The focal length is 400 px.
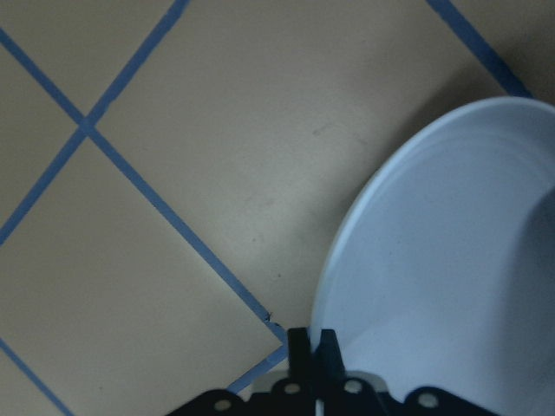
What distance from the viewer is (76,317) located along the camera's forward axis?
0.349 metres

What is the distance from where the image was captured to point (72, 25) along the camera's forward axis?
291 mm

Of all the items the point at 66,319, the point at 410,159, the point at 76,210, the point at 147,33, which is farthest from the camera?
the point at 66,319

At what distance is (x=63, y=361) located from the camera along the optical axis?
14.39 inches

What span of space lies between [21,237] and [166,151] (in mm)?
159

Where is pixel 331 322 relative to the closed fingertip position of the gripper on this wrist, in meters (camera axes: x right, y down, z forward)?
(0.011, -0.006, 0.022)

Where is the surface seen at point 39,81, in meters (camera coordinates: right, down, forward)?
(-0.185, -0.097, 0.306)

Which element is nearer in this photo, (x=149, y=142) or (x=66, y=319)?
(x=149, y=142)

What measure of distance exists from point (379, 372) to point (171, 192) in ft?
0.650

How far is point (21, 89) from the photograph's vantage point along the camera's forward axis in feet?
1.020

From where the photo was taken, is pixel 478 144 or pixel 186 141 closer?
pixel 478 144

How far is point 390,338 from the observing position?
0.657ft

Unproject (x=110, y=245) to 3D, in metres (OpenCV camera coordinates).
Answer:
(-0.138, 0.031, 0.323)

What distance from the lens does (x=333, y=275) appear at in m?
0.176

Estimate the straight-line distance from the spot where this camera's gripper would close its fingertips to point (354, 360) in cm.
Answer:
4.1

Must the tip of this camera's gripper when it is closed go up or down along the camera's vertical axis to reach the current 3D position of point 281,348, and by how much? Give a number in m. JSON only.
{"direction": "down", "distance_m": 0.051}

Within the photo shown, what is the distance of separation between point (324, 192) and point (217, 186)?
0.082 metres

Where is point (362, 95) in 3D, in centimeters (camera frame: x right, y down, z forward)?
(5.2, -7.2, 26.0)

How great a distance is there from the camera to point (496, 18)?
0.231 metres

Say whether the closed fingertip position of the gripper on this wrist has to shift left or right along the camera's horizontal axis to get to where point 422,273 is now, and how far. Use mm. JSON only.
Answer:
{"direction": "right", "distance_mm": 60}

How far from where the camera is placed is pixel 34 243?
1.119 feet

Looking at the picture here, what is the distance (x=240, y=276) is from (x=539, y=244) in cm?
19.6

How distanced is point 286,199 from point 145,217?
0.373 feet

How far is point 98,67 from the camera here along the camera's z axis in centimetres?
29.2

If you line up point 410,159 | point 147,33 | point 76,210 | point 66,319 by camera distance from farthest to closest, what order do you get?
1. point 66,319
2. point 76,210
3. point 147,33
4. point 410,159

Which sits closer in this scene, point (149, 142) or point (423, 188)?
point (423, 188)

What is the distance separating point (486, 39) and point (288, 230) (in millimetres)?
171
